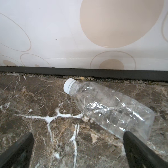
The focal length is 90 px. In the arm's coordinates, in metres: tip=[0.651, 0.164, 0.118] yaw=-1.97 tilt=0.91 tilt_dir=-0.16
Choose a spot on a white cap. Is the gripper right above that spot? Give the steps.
White cap: at (69, 86)
Going straight down, the gripper lands at: (91, 132)
Offset right in the picture ≈ -0.036 m
Offset up in the picture ≈ 0.079 m
Picture right, in the arm's axes = (cos(yaw), sin(yaw)) = (cos(-1.97), sin(-1.97)) = (-0.389, -0.921)
Picture up, in the arm's axes = (-sin(yaw), cos(yaw)) = (0.921, -0.389)
Move = offset right · picture right + offset up · picture up = -0.036 · (-0.389, -0.921) + 0.079 · (0.921, -0.389) = (0.087, 0.002) m
Target = tip + move = (0.651, 0.164) + (0.087, 0.002) = (0.738, 0.166) m
Length of the move = √(0.087² + 0.002²) = 0.087 m
Lined up (within 0.02 m)? 0.087 ≥ 0.02, so no
